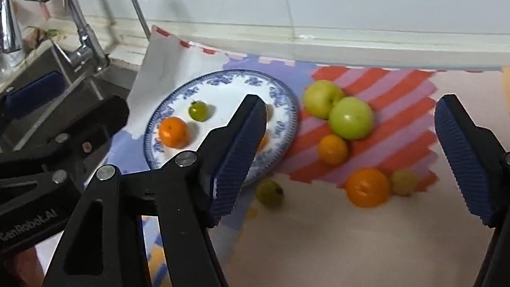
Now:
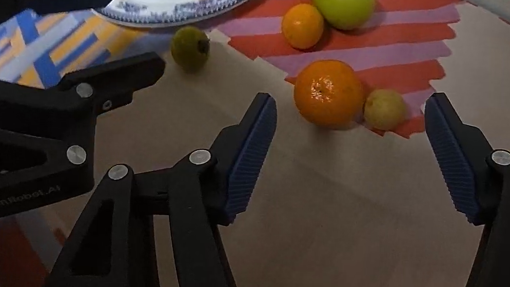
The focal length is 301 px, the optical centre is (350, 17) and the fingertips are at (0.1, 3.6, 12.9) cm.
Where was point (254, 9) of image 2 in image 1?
[294, 146]
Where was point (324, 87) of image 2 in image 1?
[364, 187]
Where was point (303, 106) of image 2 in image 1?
[355, 201]
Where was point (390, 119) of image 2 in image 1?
[411, 185]
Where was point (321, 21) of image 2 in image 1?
[343, 142]
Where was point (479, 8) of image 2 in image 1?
[448, 71]
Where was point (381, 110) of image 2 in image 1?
[402, 183]
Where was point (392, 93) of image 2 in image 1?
[406, 169]
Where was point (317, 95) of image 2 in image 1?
[362, 193]
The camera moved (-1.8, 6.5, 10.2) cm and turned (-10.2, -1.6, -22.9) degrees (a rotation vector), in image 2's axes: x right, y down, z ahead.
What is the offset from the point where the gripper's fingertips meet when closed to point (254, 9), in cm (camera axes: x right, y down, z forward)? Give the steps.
Match in image 1: (294, 146)
Lens distortion: too large to triangulate
Depth: about 24.4 cm
Right of the camera: about -8.1 cm
Down from the camera: about -0.7 cm
Offset = (right, down, depth) - fingertips = (-8.1, -0.7, 24.4) - (0.1, 3.6, 12.9) = (-8.2, -4.3, 11.5) cm
Between the fingers? no
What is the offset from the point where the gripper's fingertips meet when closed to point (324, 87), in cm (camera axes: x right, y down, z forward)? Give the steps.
Match in image 1: (364, 187)
Lens distortion: too large to triangulate
Depth: about 16.5 cm
Right of the camera = (x - centre x) * depth / focal length = (324 - 350) * 16.5 / 301 = -1.4 cm
Down from the camera = (y - centre y) * depth / focal length = (87 - 17) * 16.5 / 301 = 3.8 cm
Offset = (right, down, depth) - fingertips = (-1.4, 3.8, 16.5) - (0.1, 3.6, 12.9) = (-1.5, 0.2, 3.6) cm
Between the fingers? no
